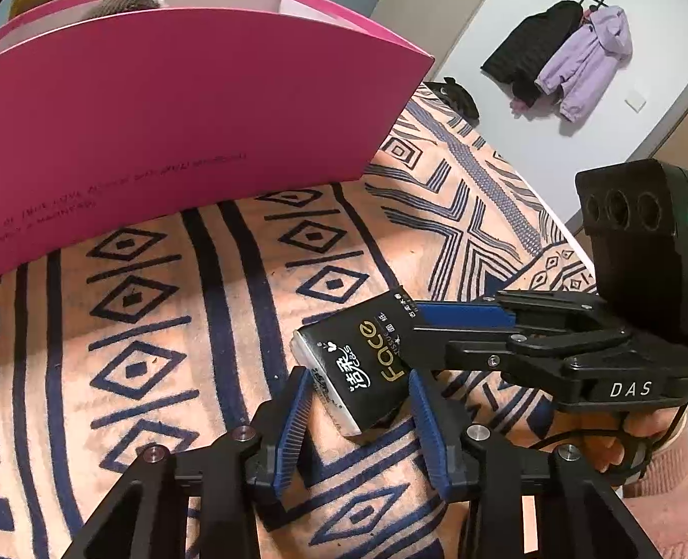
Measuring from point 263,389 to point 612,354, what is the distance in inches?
5.50

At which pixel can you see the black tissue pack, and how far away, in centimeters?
(360, 364), 11.8 centimeters

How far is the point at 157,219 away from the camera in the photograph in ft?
0.46

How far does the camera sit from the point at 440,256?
208mm

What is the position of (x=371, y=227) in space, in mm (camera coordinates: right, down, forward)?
(17, -33, 197)

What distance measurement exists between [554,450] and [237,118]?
169 mm

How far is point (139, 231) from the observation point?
0.432ft

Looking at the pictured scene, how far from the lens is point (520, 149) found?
1.27 metres

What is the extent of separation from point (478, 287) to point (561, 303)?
0.07 meters

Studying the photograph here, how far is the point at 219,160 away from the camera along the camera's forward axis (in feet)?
0.45

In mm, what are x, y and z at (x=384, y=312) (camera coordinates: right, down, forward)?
(18, 15, 138)

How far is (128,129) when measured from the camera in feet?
0.30

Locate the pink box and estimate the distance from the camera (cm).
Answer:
(158, 126), 10.0 cm

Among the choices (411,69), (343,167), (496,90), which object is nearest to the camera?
(411,69)

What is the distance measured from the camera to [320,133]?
158 millimetres

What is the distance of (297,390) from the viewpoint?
99 millimetres

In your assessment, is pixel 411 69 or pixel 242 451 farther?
pixel 411 69

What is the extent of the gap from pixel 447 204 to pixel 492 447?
8.68 inches

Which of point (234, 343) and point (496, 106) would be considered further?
point (496, 106)

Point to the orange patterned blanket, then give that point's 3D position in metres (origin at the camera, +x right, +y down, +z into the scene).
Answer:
[168, 343], at (-0.072, 0.025, 0.111)
